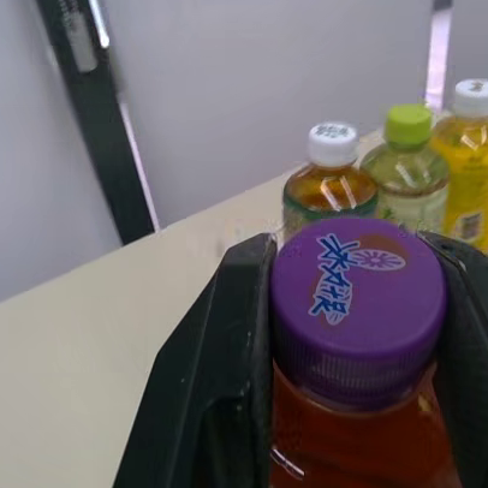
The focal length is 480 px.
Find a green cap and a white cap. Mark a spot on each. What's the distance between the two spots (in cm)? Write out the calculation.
Green cap: pixel (406, 128), depth: about 30.5 cm
White cap: pixel (332, 144), depth: about 28.4 cm
Difference in the image plane: about 5.1 cm
Depth difference = 30.5 - 28.4 = 2.1 cm
Distance = sqrt(difference in the image plane^2 + depth difference^2) = sqrt(5.1^2 + 2.1^2) = 5.5 cm
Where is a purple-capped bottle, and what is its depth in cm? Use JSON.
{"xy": [358, 286], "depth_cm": 7.9}
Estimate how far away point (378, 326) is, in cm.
7.2
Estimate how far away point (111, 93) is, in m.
0.716
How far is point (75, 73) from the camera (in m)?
0.672
